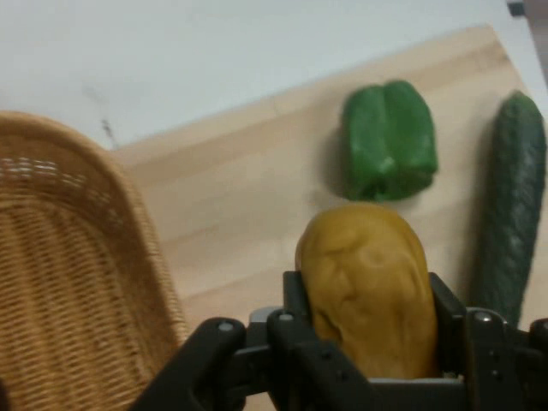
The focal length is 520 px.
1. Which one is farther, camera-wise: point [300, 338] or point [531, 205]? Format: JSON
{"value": "point [531, 205]"}
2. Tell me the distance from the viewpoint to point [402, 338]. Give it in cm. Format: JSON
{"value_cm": 14.8}
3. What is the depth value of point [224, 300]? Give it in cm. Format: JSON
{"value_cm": 38.6}
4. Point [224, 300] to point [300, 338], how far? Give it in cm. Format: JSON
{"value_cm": 27.0}
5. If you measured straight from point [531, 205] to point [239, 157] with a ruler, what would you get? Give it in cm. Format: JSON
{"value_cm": 21.6}
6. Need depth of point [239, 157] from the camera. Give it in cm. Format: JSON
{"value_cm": 42.1}
